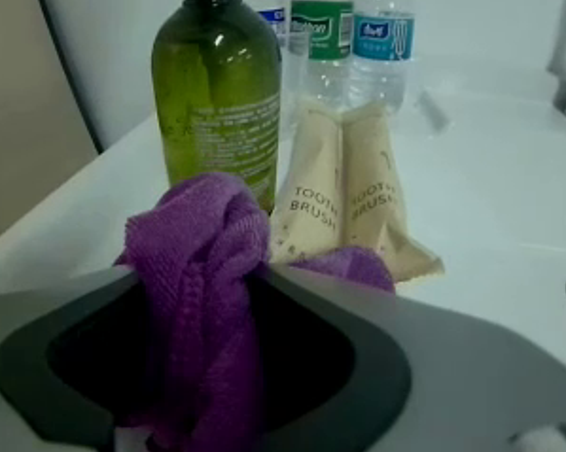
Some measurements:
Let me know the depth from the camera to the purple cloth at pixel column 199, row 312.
About 0.087 metres.
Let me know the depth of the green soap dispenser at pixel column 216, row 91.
About 0.097 metres.
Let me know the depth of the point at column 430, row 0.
About 0.266 metres.
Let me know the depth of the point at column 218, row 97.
About 0.098 metres.
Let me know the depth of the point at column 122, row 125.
About 0.458 metres.
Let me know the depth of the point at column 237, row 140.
About 0.112 metres.
